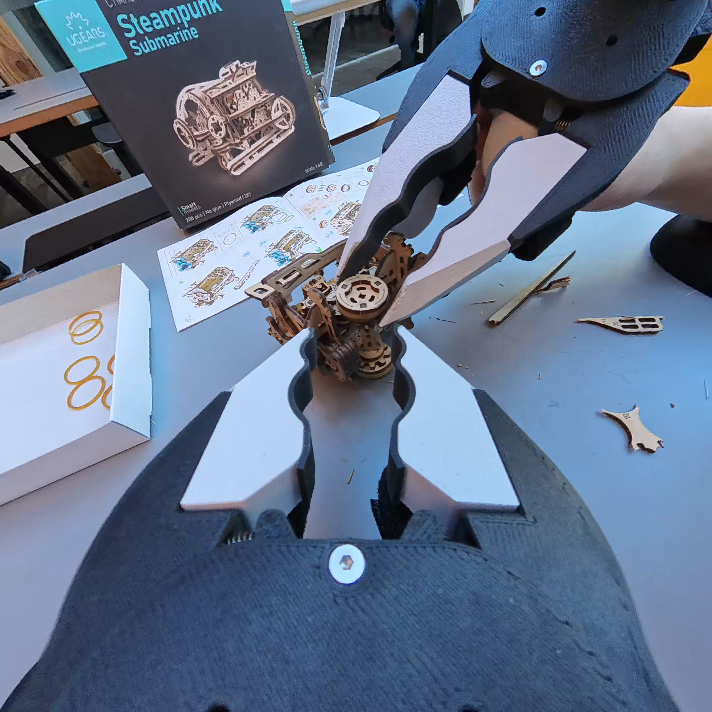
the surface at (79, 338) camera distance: 26.6cm.
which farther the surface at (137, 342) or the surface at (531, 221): The surface at (137, 342).
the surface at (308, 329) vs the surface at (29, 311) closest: The surface at (308, 329).
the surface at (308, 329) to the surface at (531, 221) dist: 9.8cm.
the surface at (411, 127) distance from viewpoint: 13.7cm.
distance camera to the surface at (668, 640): 11.7cm.
